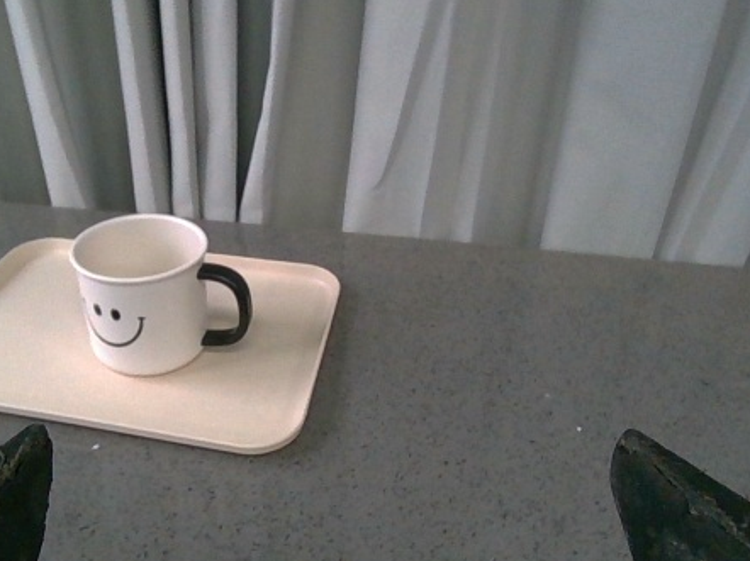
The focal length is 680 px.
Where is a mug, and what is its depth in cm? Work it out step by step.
Position in the image: (138, 263)
Edges: (83, 308), (237, 272)
Apparent span = √((237 - 83)² + (308 - 272)²) = 158 px
Physical span ≈ 10.8 cm
Distance = focal length × physical span / apparent span = 680 × 10.8 / 158 = 46.5 cm
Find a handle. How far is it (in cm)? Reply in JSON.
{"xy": [229, 278], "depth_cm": 46.3}
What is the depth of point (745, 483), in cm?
40.2
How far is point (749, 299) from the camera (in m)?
0.578
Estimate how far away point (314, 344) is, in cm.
52.0
